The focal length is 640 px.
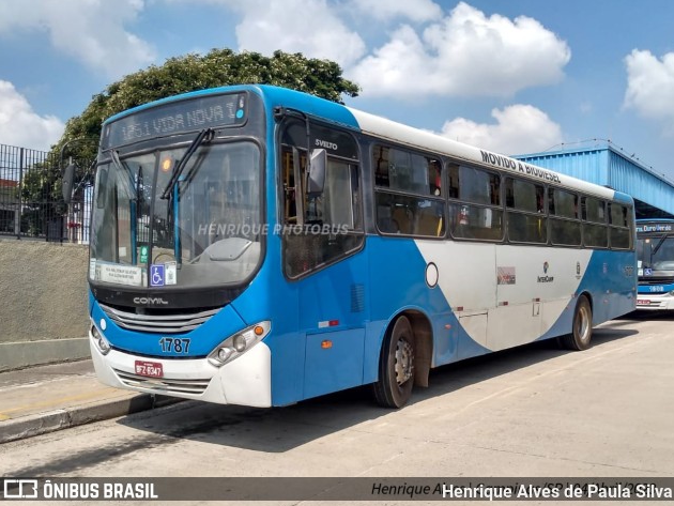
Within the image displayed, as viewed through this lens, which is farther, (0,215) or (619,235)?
(619,235)

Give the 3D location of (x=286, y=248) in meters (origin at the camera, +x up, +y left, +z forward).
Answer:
(0.04, 0.46, 5.77)

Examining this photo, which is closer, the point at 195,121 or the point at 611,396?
the point at 195,121

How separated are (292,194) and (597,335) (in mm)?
12181

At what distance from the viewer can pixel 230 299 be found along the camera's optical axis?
5.56 m

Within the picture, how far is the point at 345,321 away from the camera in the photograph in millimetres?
6467

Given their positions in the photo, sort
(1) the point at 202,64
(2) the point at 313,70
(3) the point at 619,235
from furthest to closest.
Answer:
1. (2) the point at 313,70
2. (1) the point at 202,64
3. (3) the point at 619,235

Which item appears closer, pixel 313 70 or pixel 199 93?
pixel 199 93

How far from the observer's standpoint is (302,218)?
5958mm

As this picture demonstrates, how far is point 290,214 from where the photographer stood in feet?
19.2

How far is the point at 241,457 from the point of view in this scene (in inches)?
229

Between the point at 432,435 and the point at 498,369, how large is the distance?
4.55 metres

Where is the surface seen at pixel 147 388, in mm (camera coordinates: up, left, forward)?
(-1276, 1784, 6043)

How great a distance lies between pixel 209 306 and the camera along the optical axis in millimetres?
5645

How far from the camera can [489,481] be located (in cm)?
510

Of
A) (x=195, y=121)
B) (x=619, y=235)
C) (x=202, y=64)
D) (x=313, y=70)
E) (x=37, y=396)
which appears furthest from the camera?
(x=313, y=70)

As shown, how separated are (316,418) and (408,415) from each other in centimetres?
104

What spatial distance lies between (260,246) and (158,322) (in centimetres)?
123

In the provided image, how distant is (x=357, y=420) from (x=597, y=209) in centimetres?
869

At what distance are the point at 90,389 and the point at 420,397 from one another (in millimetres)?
4207

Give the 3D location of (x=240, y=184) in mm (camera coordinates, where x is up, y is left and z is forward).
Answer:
(614, 868, 5769)

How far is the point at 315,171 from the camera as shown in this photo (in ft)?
18.6

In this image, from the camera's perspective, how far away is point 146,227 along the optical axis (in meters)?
6.11
